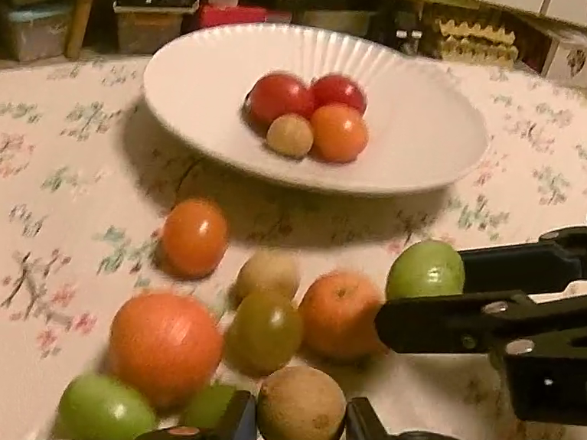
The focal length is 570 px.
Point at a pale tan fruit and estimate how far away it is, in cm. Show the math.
Pixel: (272, 269)
Endpoints: (238, 275), (298, 274)
Apparent size = √((298 − 238)² + (275 − 274)²) = 60 px
Actual size ≈ 2.6 cm
Depth = focal length × actual size / apparent size = 570 × 2.6 / 60 = 24.7 cm
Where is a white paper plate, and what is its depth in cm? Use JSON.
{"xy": [425, 132], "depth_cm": 34.8}
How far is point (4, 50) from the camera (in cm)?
107.1
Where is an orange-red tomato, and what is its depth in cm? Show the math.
Pixel: (195, 228)
Endpoints: (194, 199), (194, 278)
Apparent size = 278 − 199 = 79 px
Actual size ≈ 3.5 cm
Depth = focal length × actual size / apparent size = 570 × 3.5 / 79 = 25.3 cm
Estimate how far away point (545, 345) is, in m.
0.123
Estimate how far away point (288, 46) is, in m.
0.388
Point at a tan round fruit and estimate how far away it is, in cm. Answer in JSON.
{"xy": [301, 404], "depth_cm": 14.4}
